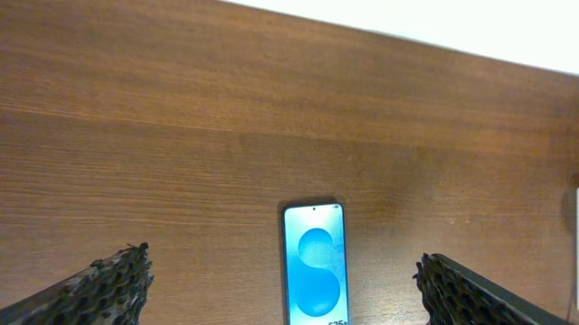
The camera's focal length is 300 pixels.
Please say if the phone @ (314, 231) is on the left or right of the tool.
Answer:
Right
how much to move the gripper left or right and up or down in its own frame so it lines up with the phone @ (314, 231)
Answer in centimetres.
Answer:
Right 2.8 cm, then down 15.0 cm
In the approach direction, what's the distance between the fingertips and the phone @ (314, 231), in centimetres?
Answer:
20.2 cm
